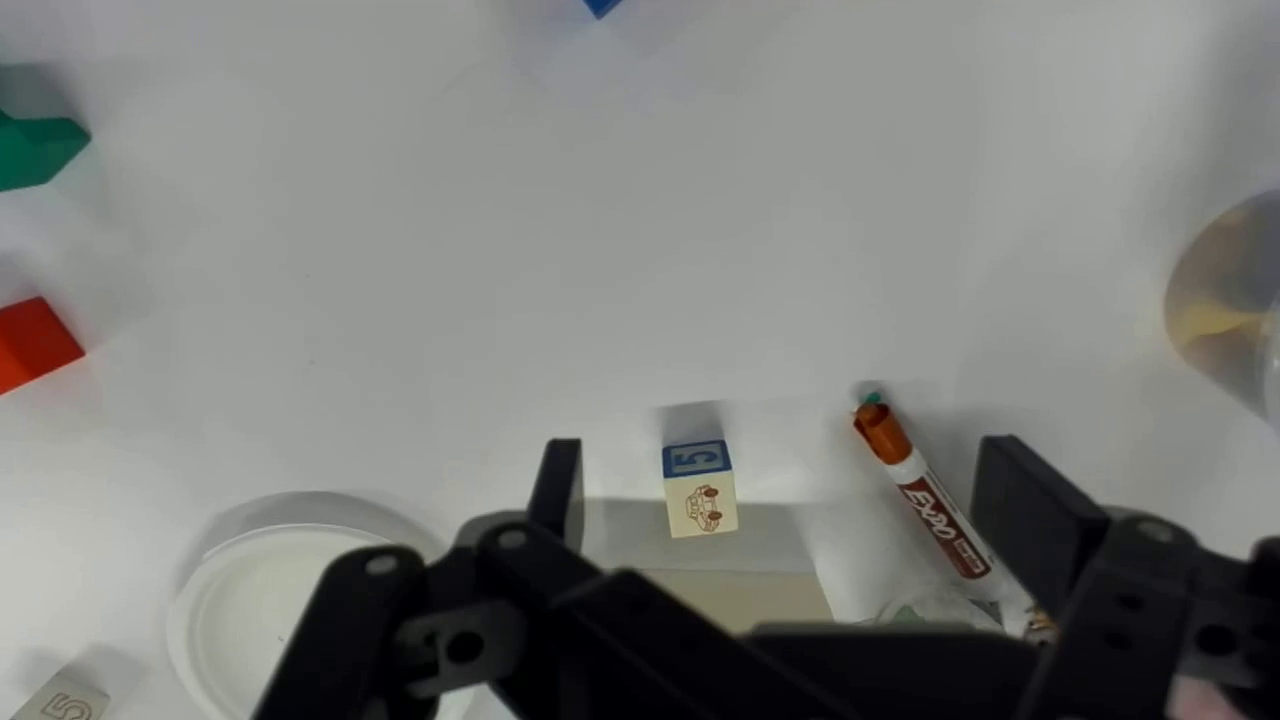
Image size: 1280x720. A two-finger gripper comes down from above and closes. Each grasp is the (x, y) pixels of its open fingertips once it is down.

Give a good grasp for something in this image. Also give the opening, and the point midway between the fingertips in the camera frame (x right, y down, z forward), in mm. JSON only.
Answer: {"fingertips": [[641, 485], [752, 471]], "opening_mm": 51, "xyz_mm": [24, 52, 336]}

